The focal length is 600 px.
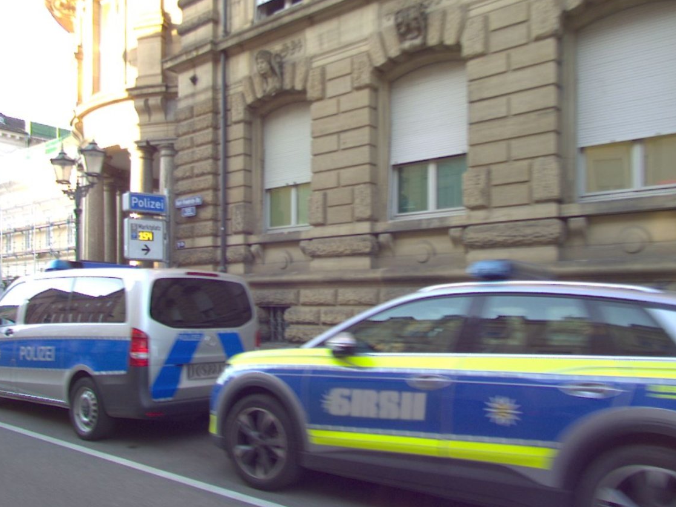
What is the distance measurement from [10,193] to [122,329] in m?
53.7

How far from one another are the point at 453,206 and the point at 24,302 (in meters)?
7.58

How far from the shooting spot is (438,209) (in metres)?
11.8

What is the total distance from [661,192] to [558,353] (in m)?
7.03

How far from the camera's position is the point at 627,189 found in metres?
9.83

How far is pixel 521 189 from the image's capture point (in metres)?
10.2

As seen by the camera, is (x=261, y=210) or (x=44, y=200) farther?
(x=44, y=200)

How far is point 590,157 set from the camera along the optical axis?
10.2 metres

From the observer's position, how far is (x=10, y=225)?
51.5 meters

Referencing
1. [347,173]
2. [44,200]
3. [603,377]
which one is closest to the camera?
[603,377]

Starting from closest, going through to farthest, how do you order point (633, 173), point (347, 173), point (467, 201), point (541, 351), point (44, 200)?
point (541, 351) < point (633, 173) < point (467, 201) < point (347, 173) < point (44, 200)

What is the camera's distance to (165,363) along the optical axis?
19.6 ft

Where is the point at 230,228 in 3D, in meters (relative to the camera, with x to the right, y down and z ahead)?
(-2.58, -0.58, 14.24)

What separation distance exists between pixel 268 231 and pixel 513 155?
617 cm

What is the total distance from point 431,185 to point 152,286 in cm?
704

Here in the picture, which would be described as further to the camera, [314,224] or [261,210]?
[261,210]

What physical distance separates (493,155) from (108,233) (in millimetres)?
16640

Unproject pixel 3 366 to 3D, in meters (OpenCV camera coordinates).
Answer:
(-4.32, 1.41, 7.43)

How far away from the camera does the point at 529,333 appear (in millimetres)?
3701

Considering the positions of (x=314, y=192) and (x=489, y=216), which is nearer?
(x=489, y=216)

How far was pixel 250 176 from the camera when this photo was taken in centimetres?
1421

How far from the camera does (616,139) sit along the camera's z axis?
32.5 ft

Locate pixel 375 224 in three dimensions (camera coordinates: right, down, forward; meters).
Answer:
(0.72, -0.54, 11.89)
